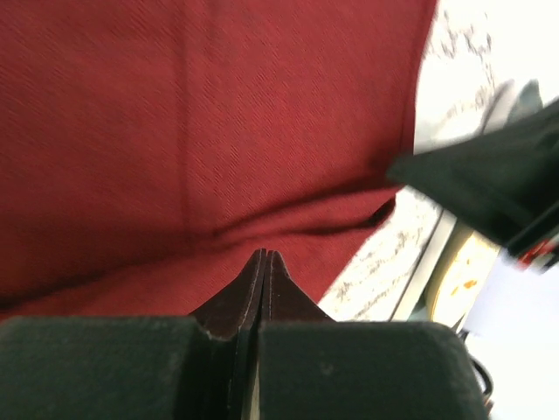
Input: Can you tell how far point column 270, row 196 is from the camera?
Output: 177 millimeters.
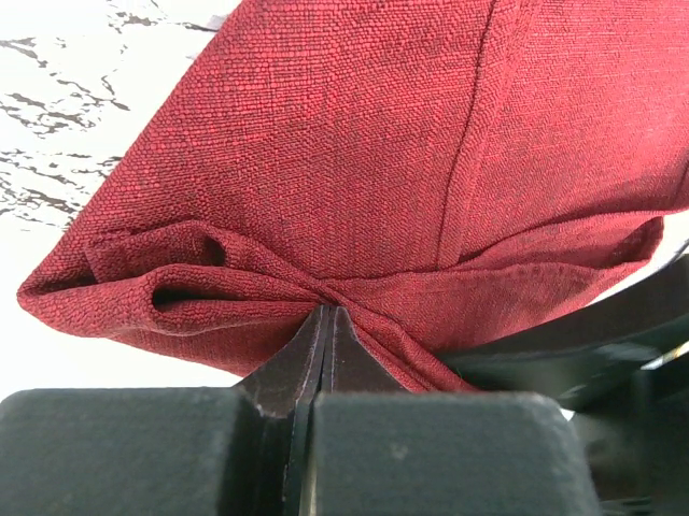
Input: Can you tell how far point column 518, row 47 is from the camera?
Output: 137 millimeters.
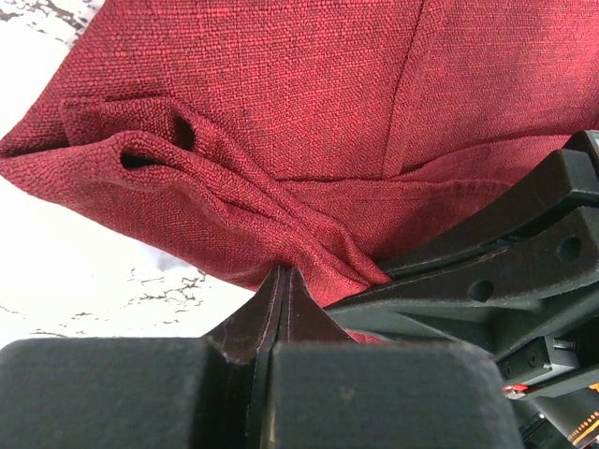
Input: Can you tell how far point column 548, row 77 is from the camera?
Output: 176 millimeters.
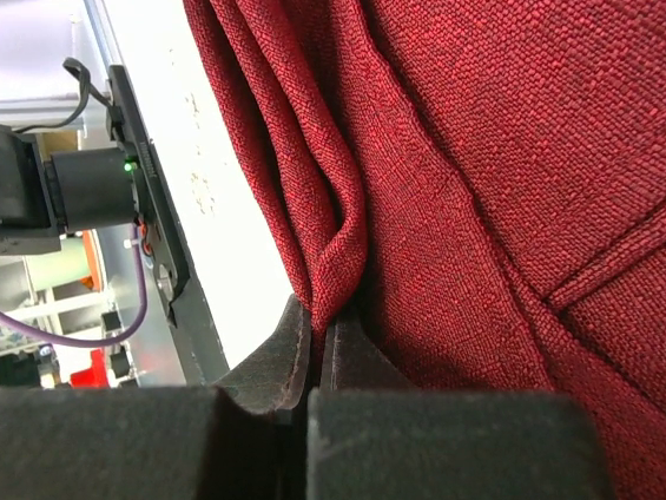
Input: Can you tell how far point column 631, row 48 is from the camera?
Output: 67 millimeters.
